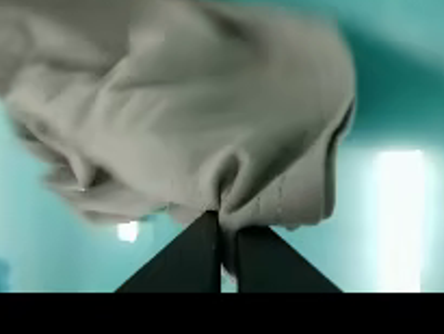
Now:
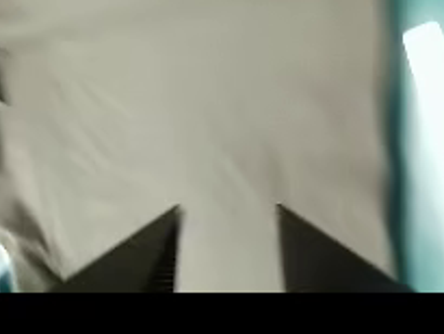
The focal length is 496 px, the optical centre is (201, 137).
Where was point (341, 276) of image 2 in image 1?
on the gripper
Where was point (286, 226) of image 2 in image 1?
on the gripper
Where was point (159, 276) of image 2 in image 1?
on the gripper
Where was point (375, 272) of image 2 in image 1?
on the gripper
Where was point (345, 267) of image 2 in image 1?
on the gripper
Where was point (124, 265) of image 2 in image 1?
on the gripper
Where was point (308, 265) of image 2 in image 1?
on the gripper
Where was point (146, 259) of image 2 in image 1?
on the gripper
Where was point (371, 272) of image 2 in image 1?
on the gripper
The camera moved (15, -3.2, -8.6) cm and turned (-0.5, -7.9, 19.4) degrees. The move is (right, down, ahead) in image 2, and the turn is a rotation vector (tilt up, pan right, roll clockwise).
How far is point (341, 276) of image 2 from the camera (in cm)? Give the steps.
Same point in image 1: it moves with the camera, so can't triangulate
Depth by eye ≈ 13.2 cm
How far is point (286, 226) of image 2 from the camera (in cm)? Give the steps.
Same point in image 1: it moves with the camera, so can't triangulate
Depth by eye ≈ 17.2 cm
